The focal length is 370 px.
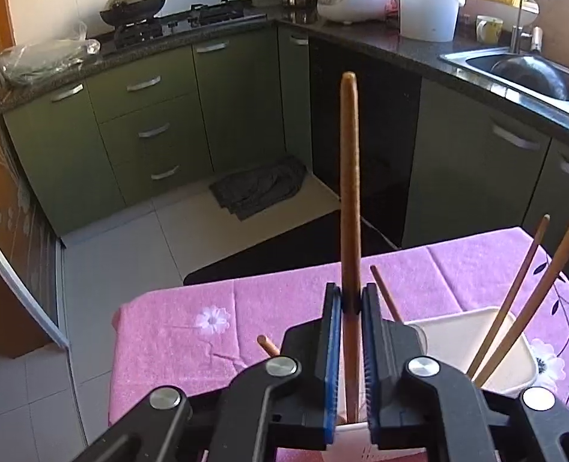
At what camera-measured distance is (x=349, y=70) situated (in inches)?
45.50

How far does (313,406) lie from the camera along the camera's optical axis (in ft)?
0.25

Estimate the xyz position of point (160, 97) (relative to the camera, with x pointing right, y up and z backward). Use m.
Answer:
(-0.549, 0.553, -1.447)

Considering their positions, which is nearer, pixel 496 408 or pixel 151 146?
pixel 496 408

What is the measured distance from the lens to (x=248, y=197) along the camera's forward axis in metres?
1.78

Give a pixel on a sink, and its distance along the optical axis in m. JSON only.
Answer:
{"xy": [539, 76], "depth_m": 0.738}

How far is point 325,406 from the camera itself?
0.07 m

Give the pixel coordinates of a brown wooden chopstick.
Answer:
(349, 184)

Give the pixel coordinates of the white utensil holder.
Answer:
(509, 364)

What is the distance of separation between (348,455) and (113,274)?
1482mm

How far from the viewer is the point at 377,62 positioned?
1.01m

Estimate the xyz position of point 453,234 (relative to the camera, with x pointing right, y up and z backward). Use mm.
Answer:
(501, -15, -1024)

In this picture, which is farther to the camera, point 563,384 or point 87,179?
point 87,179

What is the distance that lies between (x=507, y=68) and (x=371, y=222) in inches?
32.10

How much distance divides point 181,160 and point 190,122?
0.631 ft

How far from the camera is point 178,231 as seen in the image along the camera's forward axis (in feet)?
5.48

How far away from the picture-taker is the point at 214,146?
5.660ft

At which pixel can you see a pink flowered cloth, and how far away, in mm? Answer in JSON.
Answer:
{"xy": [208, 340], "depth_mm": 409}

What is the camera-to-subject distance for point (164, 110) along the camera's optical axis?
1.50 meters

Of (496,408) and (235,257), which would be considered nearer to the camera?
(496,408)

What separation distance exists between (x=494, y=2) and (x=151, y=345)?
1.46 metres
